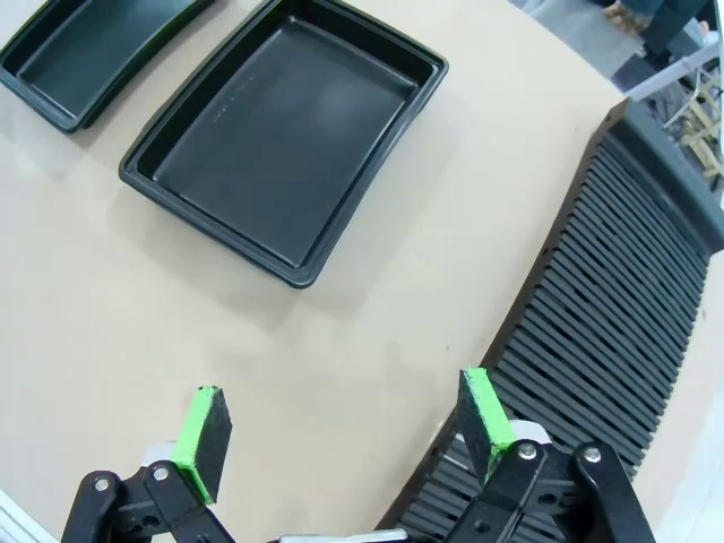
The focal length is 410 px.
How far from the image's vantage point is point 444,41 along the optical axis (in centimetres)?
29.2

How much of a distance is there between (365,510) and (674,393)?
0.30 meters

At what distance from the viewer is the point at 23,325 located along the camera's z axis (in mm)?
207

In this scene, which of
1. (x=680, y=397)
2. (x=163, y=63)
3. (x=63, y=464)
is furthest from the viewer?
(x=680, y=397)

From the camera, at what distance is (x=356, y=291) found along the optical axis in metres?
0.25

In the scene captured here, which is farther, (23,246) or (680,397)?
(680,397)

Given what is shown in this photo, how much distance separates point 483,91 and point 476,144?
2.03 inches

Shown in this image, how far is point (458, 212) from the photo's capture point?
0.900ft

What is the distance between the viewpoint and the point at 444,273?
26.6 cm

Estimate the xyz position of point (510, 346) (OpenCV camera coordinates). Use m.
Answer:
(0.094, 0.042, 0.247)

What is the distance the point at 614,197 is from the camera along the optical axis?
28.2 centimetres

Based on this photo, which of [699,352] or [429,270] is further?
[699,352]

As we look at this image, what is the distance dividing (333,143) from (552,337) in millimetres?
196

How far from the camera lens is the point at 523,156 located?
0.957 ft

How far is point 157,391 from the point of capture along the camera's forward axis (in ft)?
0.73

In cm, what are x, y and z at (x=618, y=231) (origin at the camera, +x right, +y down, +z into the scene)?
(20.0, -3.9, 27.8)

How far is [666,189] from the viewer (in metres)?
0.28

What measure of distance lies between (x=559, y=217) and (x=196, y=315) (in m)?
0.27

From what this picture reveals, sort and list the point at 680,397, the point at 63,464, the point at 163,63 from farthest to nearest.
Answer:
the point at 680,397, the point at 163,63, the point at 63,464

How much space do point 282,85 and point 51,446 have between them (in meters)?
0.29

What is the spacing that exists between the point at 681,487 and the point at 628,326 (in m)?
0.22

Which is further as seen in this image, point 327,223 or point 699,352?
point 699,352

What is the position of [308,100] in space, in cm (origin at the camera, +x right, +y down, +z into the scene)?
(-3.8, -12.4, 26.2)
